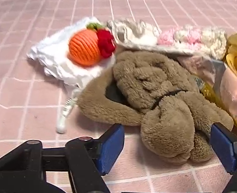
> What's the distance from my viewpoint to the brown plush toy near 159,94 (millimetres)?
207 millimetres
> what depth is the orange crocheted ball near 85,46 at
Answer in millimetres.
263 millimetres
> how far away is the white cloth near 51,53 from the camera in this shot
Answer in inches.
10.8 inches
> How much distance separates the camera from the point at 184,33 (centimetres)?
28.8 centimetres
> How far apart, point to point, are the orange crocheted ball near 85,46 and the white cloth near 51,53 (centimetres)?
4.5 centimetres
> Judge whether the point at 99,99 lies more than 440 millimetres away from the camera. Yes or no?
no
